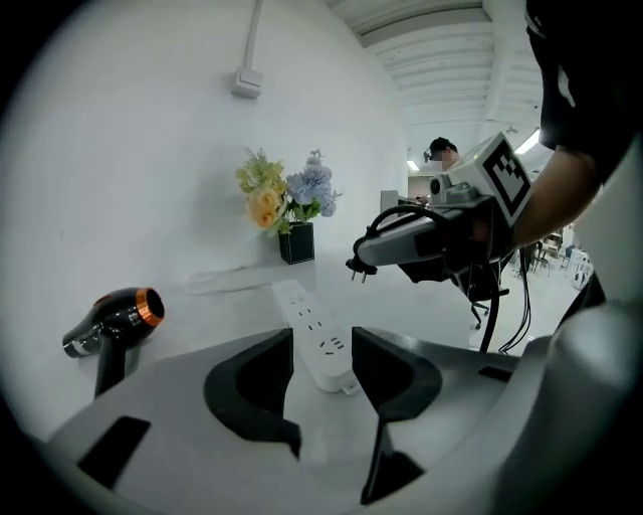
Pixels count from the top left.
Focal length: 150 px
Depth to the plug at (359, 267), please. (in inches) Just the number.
6.0
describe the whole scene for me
a gripper's dark jaws are open around a white power strip on a white table, with a hair dryer off to the left and a vase of yellow and blue flowers against the white wall. on the right, someone's arm holds another gripper device with a black-and-white marker on it, and a black power plug hangs from it. farther back there's a person in a dark cap and a bright room with some chairs.
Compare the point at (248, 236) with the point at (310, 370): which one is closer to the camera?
point at (310, 370)
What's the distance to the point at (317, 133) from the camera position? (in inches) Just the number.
22.0
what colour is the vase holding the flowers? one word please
black
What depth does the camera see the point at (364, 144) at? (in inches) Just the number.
33.0
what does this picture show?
a wide-angle view from a gripper over a white table with a power strip, a hair dryer and a vase of flowers, while a second hand-held gripper holds a plug on the right.
